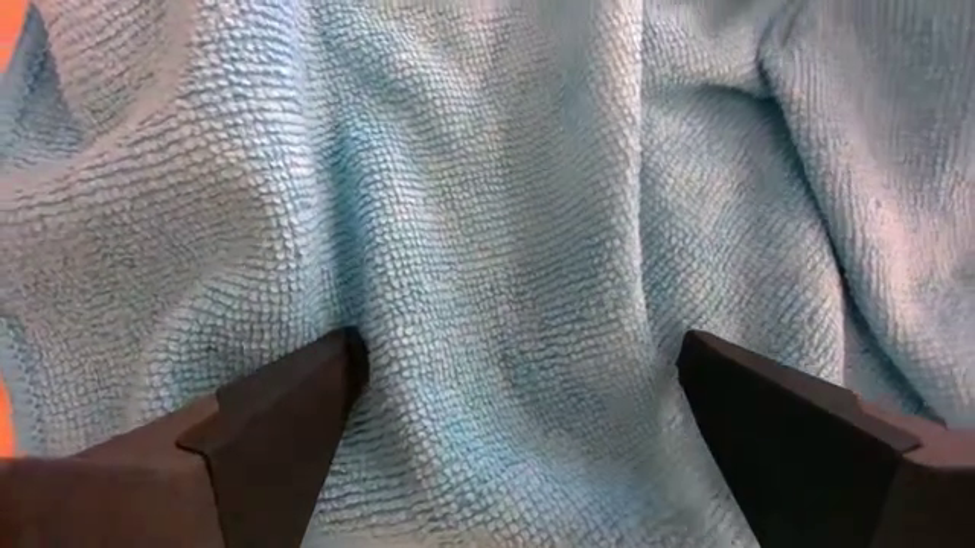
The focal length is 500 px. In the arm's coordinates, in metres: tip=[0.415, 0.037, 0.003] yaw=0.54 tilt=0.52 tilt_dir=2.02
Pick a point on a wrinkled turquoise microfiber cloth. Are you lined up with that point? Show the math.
Wrinkled turquoise microfiber cloth: at (503, 229)
Going straight down, the gripper lands at: (534, 359)
Gap right in the picture: about -0.006 m
Gap up in the picture: about 0.028 m
Picture right, in the arm's axes = (cos(yaw), sin(yaw)) = (cos(0.54), sin(0.54)) = (0.858, 0.514)
Picture up, in the arm's axes = (-sin(yaw), cos(yaw)) = (-0.514, 0.858)
Move = gap right * picture right + gap up * picture up = -0.006 * (0.858, 0.514) + 0.028 * (-0.514, 0.858) = (-0.020, 0.021) m
Goal = tip + move = (0.415, 0.037) + (-0.020, 0.021) = (0.395, 0.058) m
Length of the move = sqrt((-0.020)^2 + 0.021^2) = 0.029 m
Lined up (within 0.02 m)? 0.029 >= 0.02, so no
